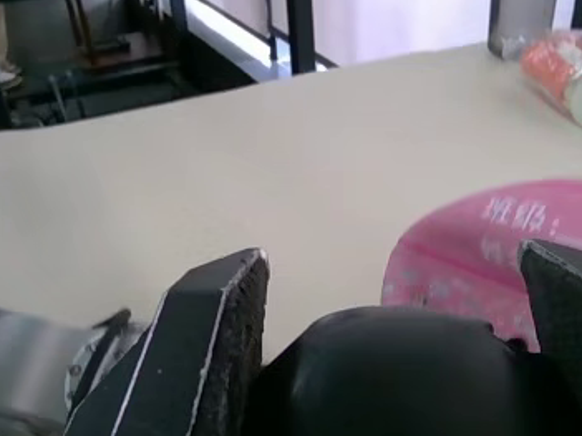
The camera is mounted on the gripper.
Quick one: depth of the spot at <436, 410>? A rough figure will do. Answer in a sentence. The spot at <436, 410> sits about 7 cm away.
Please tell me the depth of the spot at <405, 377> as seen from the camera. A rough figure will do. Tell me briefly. 7 cm.
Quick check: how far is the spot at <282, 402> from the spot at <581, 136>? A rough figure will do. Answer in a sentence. I get 67 cm.
